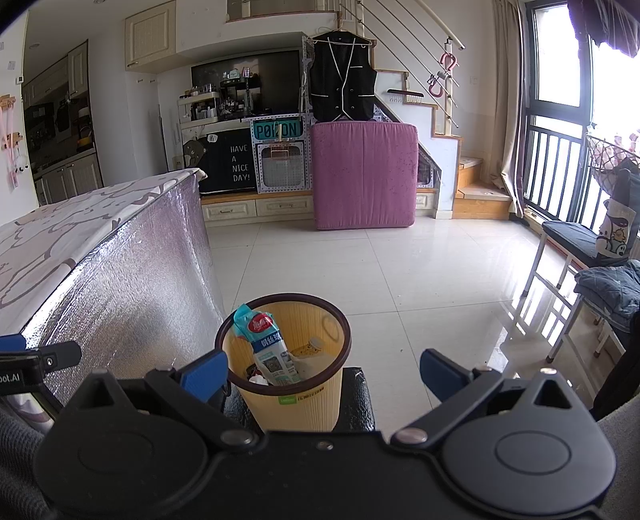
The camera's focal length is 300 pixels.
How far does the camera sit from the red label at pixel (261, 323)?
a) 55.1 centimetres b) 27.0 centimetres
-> a
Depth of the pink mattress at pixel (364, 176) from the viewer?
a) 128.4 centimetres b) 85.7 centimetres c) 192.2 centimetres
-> c
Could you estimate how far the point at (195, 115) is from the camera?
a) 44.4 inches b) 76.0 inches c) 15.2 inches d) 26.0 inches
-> b
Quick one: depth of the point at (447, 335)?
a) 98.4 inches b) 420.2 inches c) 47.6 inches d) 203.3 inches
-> c
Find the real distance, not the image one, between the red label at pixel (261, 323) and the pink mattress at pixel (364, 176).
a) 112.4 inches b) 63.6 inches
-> b
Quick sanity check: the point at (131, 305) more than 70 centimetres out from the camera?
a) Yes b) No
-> b
